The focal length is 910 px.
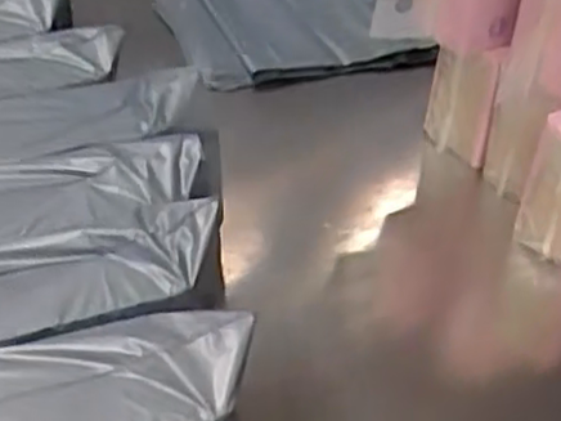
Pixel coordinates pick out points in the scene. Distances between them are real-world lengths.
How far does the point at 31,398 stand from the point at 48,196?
179 mm

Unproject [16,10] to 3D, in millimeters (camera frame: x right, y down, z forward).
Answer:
(-219, -166, 774)

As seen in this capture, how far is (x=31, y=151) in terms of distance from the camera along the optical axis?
26.20 inches

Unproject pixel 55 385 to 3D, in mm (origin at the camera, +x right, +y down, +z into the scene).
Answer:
(-123, 96, 515)

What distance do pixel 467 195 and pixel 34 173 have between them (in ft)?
1.576

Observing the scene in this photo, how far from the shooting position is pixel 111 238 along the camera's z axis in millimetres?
596

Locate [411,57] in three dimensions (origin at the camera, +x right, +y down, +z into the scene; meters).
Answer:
(0.162, -0.190, 1.124)

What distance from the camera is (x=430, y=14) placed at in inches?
35.64

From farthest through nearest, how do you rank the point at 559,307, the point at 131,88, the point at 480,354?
the point at 480,354 → the point at 559,307 → the point at 131,88

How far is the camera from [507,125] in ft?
2.971

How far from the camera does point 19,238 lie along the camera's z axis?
61.3 centimetres

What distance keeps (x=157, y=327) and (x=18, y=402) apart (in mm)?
83

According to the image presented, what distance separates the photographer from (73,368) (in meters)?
0.522

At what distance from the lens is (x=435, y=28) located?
0.935 metres

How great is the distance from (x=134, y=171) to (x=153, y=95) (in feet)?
0.358

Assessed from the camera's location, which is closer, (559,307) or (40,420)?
(40,420)

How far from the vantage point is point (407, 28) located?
3.018ft

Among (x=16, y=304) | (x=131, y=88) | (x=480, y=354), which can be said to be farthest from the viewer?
(x=480, y=354)

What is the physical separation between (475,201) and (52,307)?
0.525 meters

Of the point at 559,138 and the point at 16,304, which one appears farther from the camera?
the point at 559,138

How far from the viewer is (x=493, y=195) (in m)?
0.936

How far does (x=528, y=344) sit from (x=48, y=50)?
0.533m

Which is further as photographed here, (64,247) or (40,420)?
(64,247)
